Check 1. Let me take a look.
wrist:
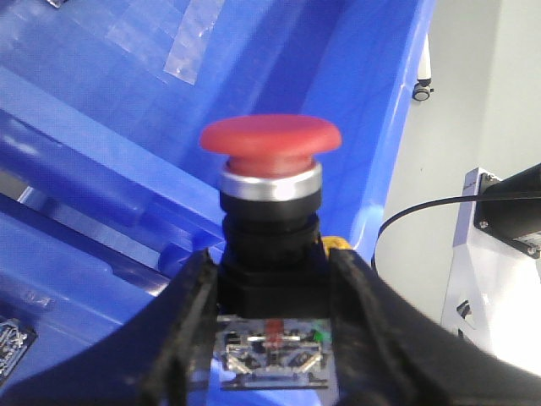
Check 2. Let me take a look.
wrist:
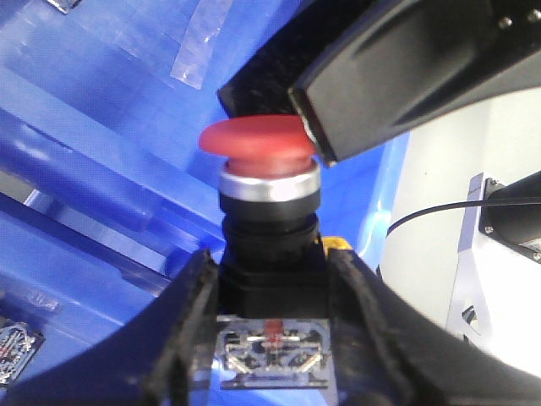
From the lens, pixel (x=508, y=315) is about 496 mm away.
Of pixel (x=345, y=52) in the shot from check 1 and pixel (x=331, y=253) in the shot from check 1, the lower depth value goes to pixel (x=331, y=253) in the shot from check 1.
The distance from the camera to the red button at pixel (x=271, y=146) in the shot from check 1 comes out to 97 mm.
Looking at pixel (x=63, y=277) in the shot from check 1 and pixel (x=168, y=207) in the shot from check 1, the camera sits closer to pixel (x=63, y=277) in the shot from check 1.
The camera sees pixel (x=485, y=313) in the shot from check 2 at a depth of 498 mm.
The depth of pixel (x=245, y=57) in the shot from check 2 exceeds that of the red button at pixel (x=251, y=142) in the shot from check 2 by 338 mm.
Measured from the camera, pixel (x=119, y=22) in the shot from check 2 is 375 mm away.
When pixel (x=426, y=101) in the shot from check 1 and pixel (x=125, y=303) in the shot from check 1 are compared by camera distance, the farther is pixel (x=426, y=101) in the shot from check 1.
